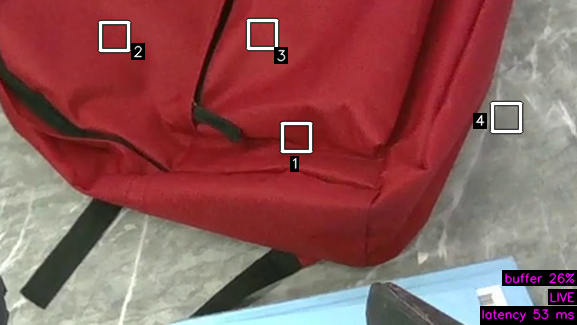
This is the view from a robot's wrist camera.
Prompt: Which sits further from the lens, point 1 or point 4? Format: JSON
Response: {"result": "point 4"}

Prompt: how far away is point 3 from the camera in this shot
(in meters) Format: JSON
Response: {"result_m": 0.443}

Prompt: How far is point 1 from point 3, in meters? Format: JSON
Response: {"result_m": 0.080}

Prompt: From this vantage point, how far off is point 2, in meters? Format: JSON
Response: {"result_m": 0.503}

